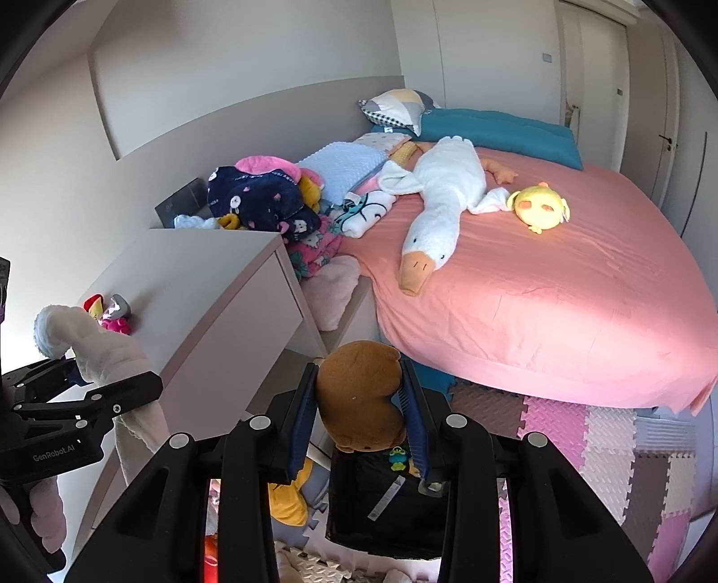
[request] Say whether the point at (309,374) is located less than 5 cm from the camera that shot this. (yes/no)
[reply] No.
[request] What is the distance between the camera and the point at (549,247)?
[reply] It's roughly 68.3 cm from the lens.
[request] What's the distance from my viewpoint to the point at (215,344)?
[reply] Estimated at 30.3 cm.
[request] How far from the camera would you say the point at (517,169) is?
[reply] Around 108.4 cm.
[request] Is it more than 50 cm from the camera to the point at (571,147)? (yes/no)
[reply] Yes.
